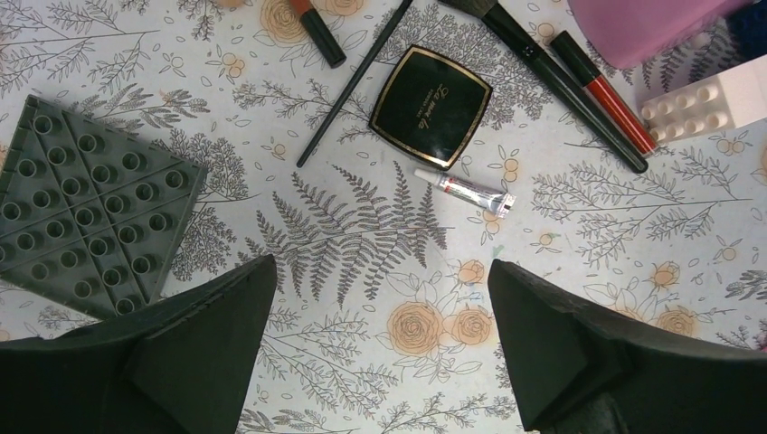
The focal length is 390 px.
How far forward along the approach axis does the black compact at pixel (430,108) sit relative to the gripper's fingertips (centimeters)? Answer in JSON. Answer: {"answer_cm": 13.6}
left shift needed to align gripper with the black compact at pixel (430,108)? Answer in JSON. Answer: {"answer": false}
